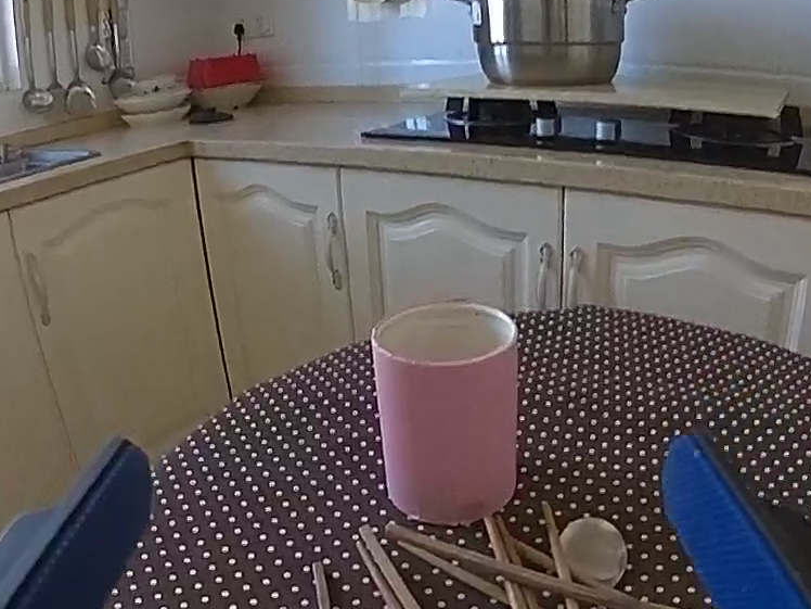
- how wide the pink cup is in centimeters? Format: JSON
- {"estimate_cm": 7.5}
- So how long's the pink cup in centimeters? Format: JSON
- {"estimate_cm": 13.0}
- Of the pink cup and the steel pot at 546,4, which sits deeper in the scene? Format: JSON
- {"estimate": "steel pot"}
